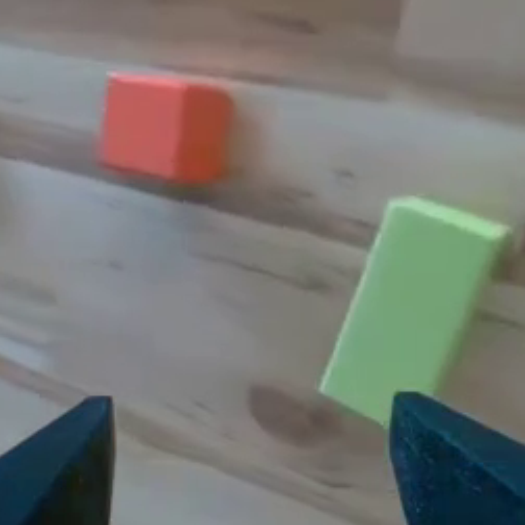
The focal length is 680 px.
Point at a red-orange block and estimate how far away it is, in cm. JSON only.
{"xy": [167, 113], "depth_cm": 20.9}
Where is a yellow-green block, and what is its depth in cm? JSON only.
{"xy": [436, 251], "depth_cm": 17.8}
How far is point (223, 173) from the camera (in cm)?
23.6
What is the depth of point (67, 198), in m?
0.27
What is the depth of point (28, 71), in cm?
27.1
